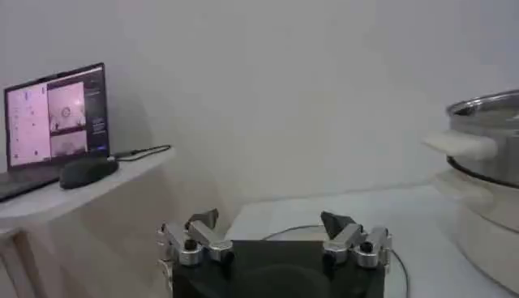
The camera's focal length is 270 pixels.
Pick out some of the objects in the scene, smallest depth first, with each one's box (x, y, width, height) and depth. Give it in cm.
white electric cooking pot: [424, 90, 95, 203]; 29.1 cm
black computer mouse: [59, 158, 59, 31]; 44.4 cm
laptop: [0, 63, 109, 139]; 72.4 cm

